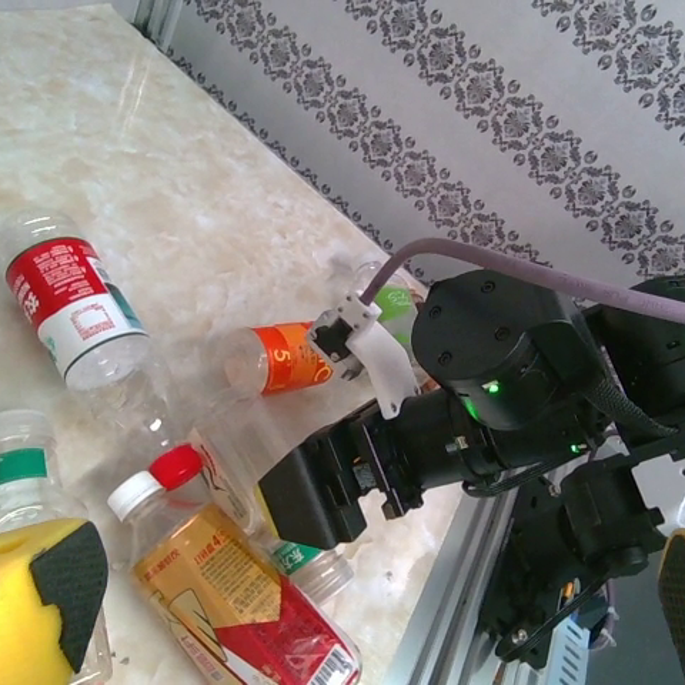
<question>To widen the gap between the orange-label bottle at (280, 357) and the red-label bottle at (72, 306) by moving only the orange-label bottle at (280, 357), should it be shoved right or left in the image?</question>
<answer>right</answer>
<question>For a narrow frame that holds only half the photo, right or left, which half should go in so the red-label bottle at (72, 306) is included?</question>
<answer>left</answer>
